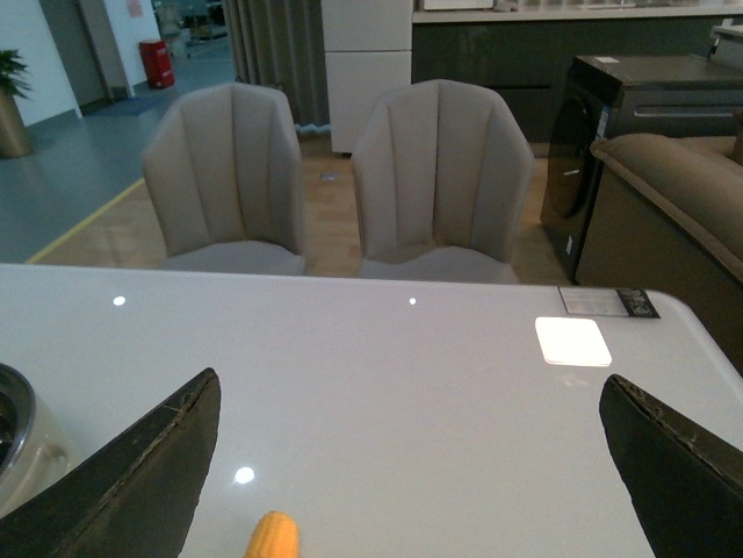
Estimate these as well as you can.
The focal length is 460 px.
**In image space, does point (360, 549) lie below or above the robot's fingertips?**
below

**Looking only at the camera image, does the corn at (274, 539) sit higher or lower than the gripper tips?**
lower

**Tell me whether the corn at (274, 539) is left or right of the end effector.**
left

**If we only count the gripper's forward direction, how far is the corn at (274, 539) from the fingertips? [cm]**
14

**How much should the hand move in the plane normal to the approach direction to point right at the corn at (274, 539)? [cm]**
9 left and 29 down

